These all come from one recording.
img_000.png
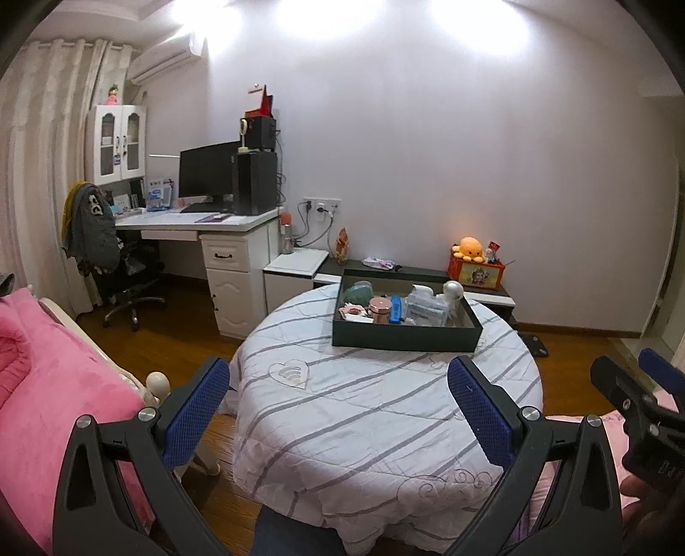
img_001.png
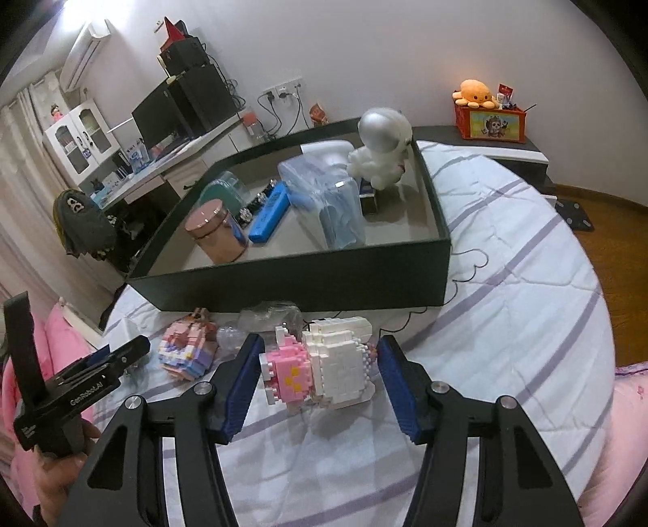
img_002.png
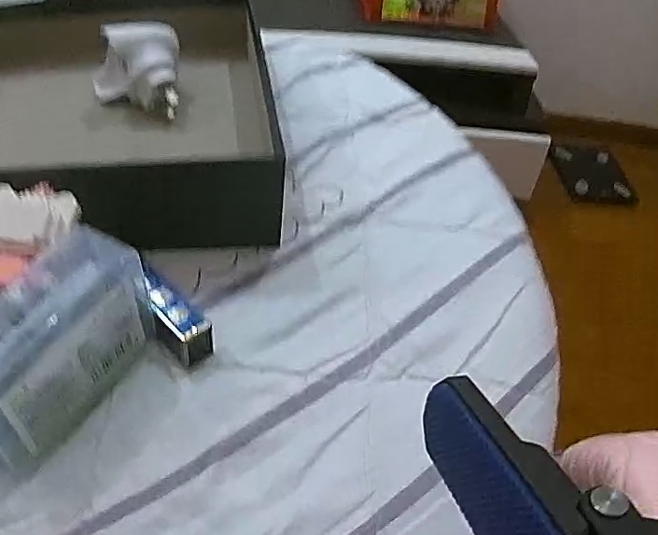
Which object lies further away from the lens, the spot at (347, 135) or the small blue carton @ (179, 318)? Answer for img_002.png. The spot at (347, 135), by depth.
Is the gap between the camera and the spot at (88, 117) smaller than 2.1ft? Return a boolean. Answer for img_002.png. true
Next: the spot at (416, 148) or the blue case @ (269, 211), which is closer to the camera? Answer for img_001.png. The closer one is the spot at (416, 148).
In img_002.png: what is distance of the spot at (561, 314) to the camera The camera is 4.0ft from the spot at (561, 314).
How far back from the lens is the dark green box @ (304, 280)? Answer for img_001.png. Around 0.5ft.
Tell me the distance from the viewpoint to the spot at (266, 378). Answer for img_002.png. Its depth is about 0.8ft.
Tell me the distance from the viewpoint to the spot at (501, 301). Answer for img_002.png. It's 0.9ft away.
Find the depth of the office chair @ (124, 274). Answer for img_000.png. Looks like 4.6ft.
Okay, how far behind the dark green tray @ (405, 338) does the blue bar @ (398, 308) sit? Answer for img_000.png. It's 0.4ft farther away.
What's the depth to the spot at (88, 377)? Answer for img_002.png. Close to 0.7ft.
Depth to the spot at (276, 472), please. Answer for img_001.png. Its depth is about 0.4ft.
